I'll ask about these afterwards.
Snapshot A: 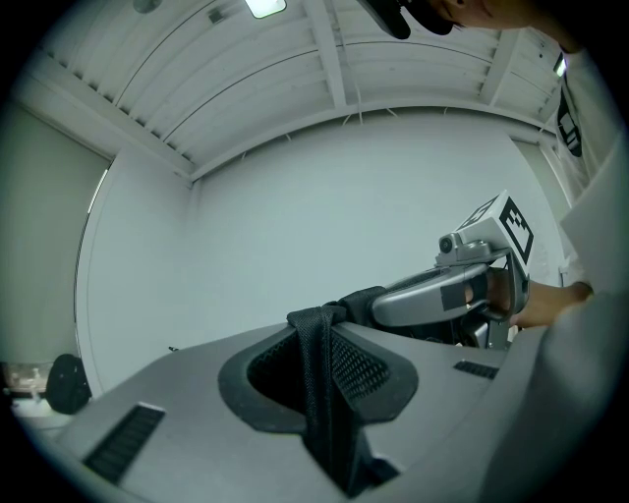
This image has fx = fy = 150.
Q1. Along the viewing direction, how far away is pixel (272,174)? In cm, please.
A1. Close to 143 cm.

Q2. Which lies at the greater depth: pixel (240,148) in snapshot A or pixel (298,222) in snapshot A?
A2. Pixel (240,148) in snapshot A is the farther one.

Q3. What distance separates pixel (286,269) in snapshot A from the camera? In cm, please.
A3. About 114 cm from the camera.

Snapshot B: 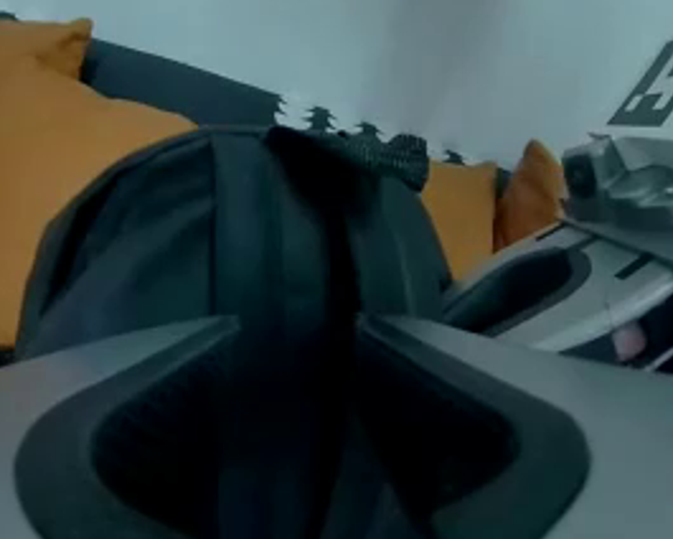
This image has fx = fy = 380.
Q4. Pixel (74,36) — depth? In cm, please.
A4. Estimated at 30 cm.

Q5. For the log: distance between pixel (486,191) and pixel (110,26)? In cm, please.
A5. Straight line: 54 cm.

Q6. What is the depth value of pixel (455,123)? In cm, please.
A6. Roughly 52 cm from the viewpoint.

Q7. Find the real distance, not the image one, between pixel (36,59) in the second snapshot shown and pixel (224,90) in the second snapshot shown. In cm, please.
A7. My estimate is 23 cm.

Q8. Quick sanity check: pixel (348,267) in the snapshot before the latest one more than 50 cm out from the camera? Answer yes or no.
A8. yes

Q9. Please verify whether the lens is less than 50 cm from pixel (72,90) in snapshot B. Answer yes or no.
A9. yes

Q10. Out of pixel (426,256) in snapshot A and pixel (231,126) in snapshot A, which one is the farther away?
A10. That's pixel (231,126) in snapshot A.

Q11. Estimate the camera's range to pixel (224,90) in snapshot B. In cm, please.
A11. That's 44 cm.

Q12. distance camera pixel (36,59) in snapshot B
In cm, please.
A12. Around 27 cm.

